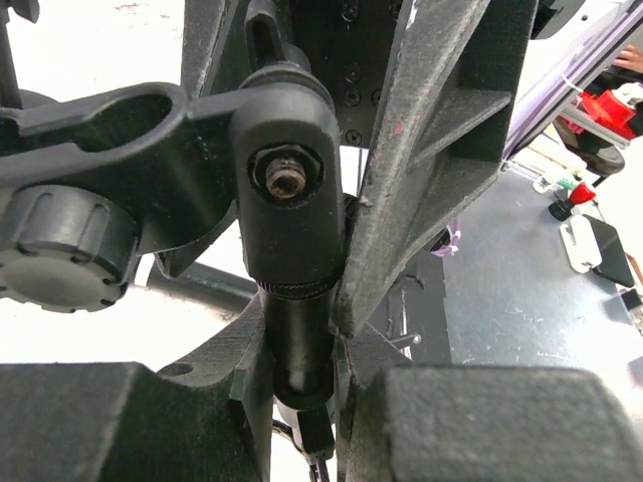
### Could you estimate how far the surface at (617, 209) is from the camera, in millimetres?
1866 millimetres

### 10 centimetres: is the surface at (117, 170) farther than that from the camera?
no

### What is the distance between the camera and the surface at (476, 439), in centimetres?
3.1 centimetres

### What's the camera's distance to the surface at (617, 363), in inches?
22.1 inches

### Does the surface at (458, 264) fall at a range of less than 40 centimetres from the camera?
no

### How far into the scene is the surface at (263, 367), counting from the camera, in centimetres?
7.6 centimetres

